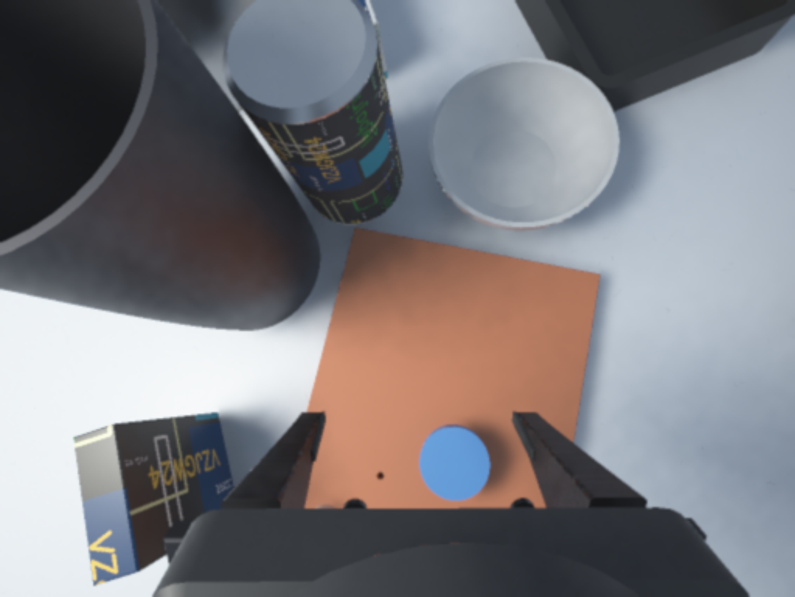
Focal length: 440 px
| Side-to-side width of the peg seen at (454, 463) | 1.4 inches |
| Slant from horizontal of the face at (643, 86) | 90° |
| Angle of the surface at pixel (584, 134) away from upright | 38° |
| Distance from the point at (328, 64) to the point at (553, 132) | 6.6 inches |
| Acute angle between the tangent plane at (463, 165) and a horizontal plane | 37° |
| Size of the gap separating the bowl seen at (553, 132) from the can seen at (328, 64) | 0.7 inches |
